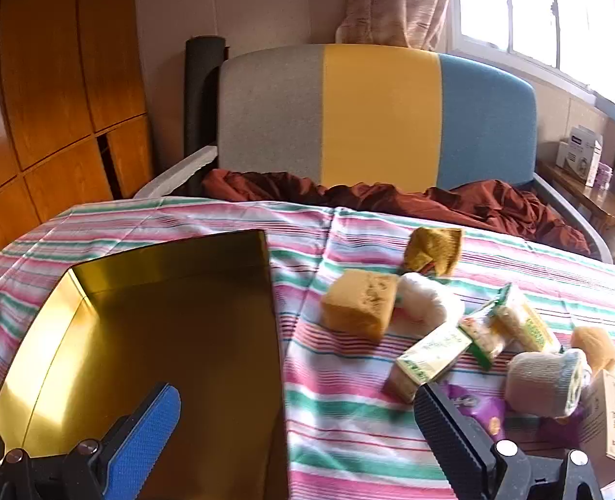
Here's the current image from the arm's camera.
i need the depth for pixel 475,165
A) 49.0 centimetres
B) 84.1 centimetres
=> B) 84.1 centimetres
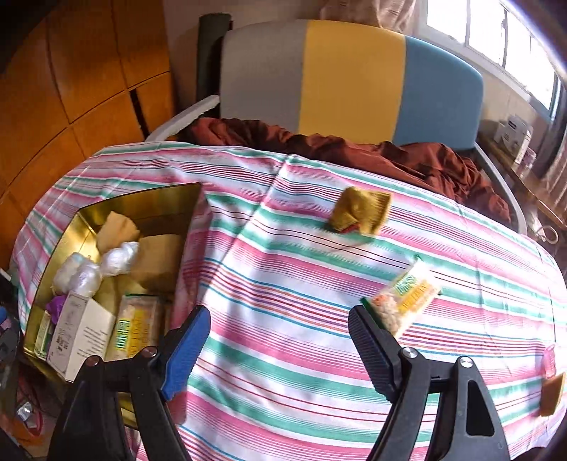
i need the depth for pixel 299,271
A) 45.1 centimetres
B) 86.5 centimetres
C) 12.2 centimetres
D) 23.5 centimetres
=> D) 23.5 centimetres
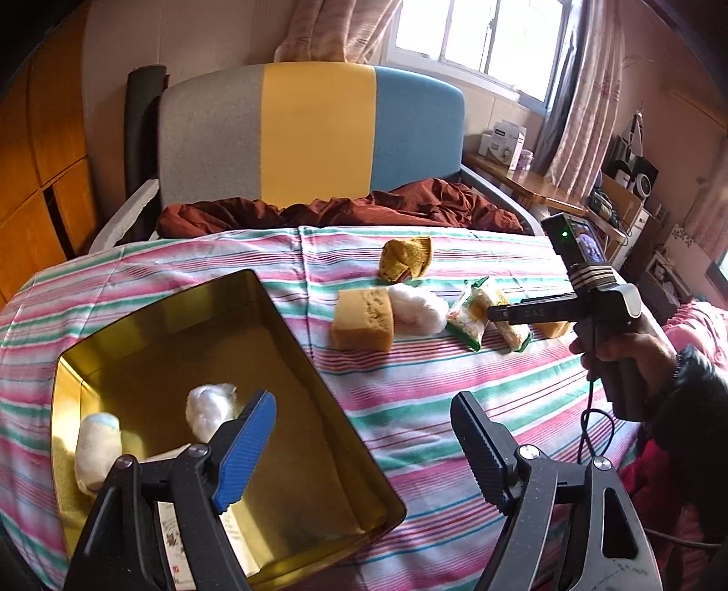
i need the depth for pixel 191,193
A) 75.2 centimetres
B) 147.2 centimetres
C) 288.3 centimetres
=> A) 75.2 centimetres
